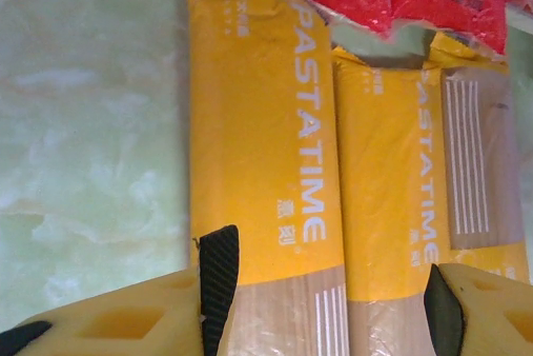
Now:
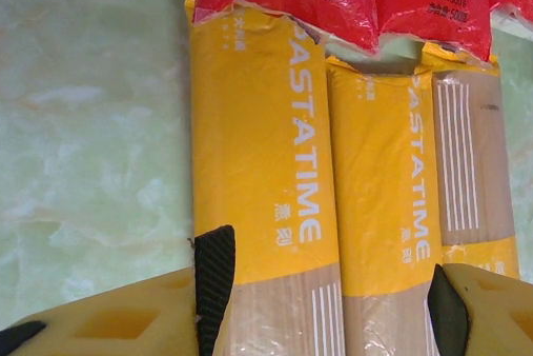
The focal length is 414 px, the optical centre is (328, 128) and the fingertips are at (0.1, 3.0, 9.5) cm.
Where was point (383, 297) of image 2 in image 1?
[390, 303]
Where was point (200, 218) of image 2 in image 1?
[197, 214]
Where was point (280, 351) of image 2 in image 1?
out of view
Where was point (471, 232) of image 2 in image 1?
[480, 235]
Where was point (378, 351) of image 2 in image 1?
out of view
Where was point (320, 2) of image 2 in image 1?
out of view
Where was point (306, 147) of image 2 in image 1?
[311, 141]
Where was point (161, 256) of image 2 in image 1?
[153, 255]
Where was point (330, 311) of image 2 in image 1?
[334, 316]
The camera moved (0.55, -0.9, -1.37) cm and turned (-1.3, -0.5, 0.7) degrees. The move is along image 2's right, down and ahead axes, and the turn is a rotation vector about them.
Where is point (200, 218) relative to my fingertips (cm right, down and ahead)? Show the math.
Match in image 1: (197, 214)
Lens distortion: small
With the camera's turn undone = (197, 214) rotated by (1.3, 0.5, -0.7) degrees = (203, 206)
Disparity in y = 206 - 218 = -12 px
Pixels from centre = 206 - 128 = 78 px
Depth = (focal length × move down - pixels from centre × move ahead) / disparity = (414 × (-0.9) - 78 × (-1.37)) / (-12) = (-372.6 - (-106.86)) / (-12) = -265.74 / (-12) = 22.1 cm
Right of the camera = (x - centre x) × depth / focal length = (200 - 328) × 22.1 / 414 = -6.8 cm
Down from the camera = (y - centre y) × depth / focal length = (218 - 128) × 22.1 / 414 = 4.8 cm
From the fingertips = (right, down, depth) - fingertips = (-6.8, 4.8, 22.1) - (0.1, 3.0, 9.5) = (-6.9, 1.8, 12.6) cm
Between the fingers? no
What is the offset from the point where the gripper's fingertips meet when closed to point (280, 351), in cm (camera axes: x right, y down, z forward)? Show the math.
Match in image 1: out of view, so can't triangulate
Estimated depth ≈ 21.2 cm
Right of the camera = (x - centre x) × depth / focal length = (280 - 328) × 21.2 / 414 = -2.5 cm
Down from the camera = (y - centre y) × depth / focal length = (351 - 128) × 21.2 / 414 = 11.4 cm
From the fingertips = (right, down, depth) - fingertips = (-2.5, 11.4, 21.2) - (0.1, 3.0, 9.5) = (-2.6, 8.4, 11.7) cm
Between the fingers? no
